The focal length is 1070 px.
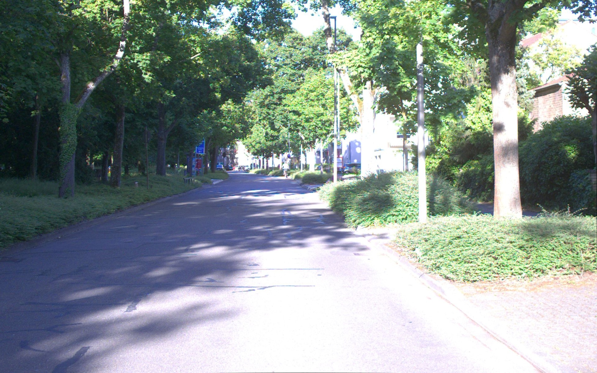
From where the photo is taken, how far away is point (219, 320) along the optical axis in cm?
1073

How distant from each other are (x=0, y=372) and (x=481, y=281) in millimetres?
6511

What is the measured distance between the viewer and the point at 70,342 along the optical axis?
9575 millimetres

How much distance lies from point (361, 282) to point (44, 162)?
43.1 m

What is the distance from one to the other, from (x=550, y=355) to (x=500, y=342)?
101 cm

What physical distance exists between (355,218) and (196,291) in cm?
1518

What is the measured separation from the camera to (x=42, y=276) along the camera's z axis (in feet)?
50.5

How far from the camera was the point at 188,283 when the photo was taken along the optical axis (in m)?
14.1

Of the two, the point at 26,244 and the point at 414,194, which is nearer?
the point at 26,244

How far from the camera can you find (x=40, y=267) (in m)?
16.8

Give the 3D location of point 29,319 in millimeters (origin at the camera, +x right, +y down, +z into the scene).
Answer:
(-2777, 1407, 11072)

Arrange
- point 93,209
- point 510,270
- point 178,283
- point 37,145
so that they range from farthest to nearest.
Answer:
point 37,145
point 93,209
point 178,283
point 510,270

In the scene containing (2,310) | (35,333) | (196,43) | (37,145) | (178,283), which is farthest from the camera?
(37,145)

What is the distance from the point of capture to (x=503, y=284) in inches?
506

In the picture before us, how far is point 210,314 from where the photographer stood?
11.2m

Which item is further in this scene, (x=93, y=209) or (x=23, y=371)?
(x=93, y=209)

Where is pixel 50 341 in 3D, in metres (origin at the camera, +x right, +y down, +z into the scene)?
(-2.21, 1.42, 9.57)

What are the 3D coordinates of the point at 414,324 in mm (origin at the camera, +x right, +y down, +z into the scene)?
(1150, 1381, 10411)

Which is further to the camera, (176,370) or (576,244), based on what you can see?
(576,244)

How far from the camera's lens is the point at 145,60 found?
44.4 m

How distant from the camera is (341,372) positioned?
8.14 meters

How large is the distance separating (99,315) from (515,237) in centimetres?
564

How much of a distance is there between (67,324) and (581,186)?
19.1 metres
